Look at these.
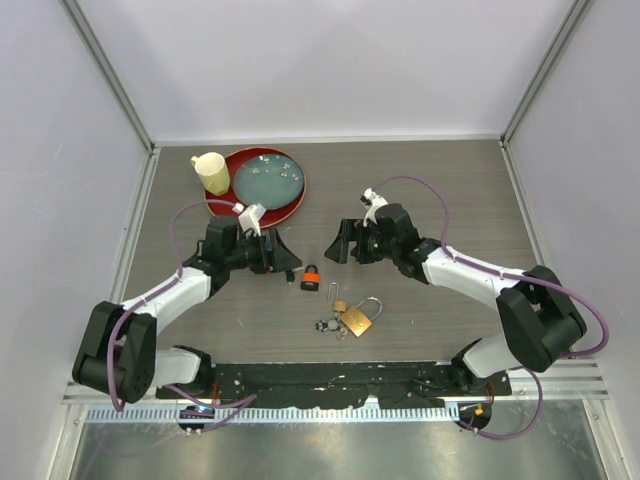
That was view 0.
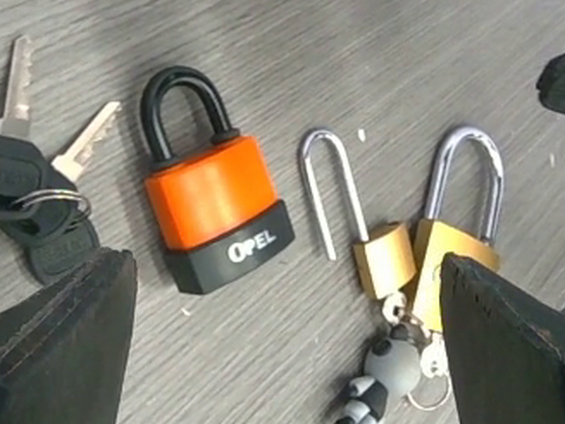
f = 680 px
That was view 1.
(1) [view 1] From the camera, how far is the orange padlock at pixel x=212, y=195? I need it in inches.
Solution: 8.7 inches
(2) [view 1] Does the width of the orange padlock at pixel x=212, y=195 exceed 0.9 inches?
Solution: yes
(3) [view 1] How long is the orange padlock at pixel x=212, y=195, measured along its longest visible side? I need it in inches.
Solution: 2.8 inches
